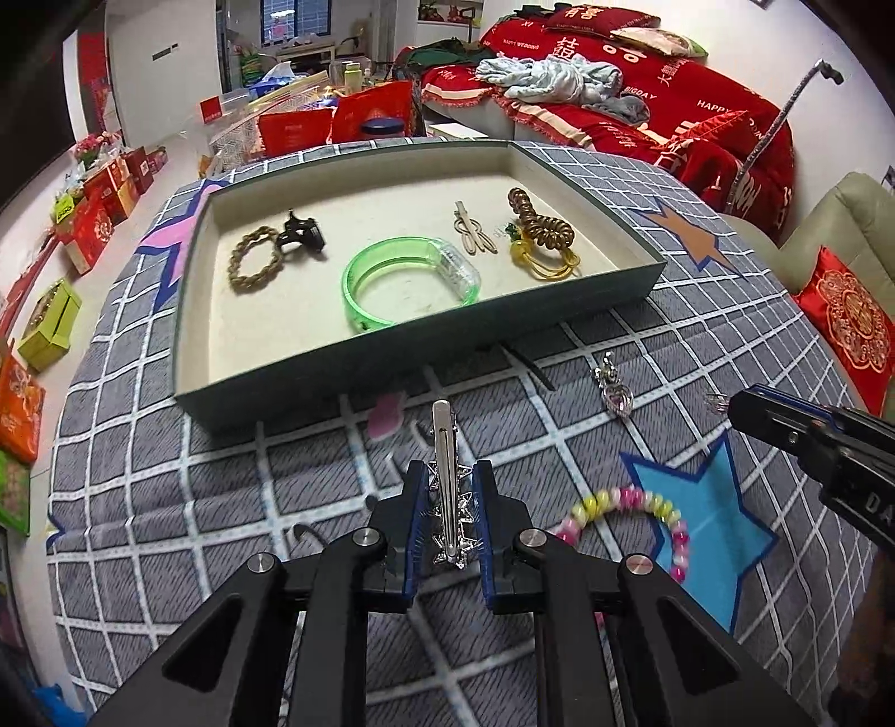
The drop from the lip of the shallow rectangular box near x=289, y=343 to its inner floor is 3.3 cm.
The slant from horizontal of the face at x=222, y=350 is 1°.
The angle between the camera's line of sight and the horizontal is 54°.
